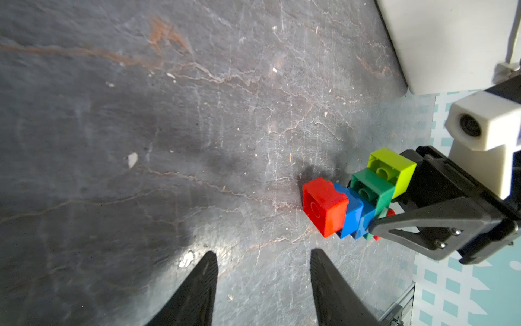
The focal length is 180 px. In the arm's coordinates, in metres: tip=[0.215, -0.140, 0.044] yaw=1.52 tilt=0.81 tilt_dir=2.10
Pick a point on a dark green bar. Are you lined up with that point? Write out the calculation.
Dark green bar: pixel (372, 189)
Going straight down, the gripper lands at: (228, 237)
Offset right in the picture ≈ 0.125 m
Offset up in the picture ≈ 0.019 m
Picture right, in the arm's axes = (cos(yaw), sin(yaw)) = (cos(1.52), sin(1.52)) = (0.051, 0.999)
Picture up, in the arm's axes = (-sin(yaw), cos(yaw)) = (-0.999, 0.051)
Move = offset right · picture right + offset up · picture up = 0.125 · (0.051, 0.999) + 0.019 · (-0.999, 0.051) = (-0.013, 0.126) m
New position = tip + move = (0.215, -0.140) + (-0.013, 0.126) = (0.202, -0.014) m
Distance to move = √((-0.013)² + 0.126²) = 0.127 m
Lined up (within 0.02 m)? 0.127 ≥ 0.02, so no
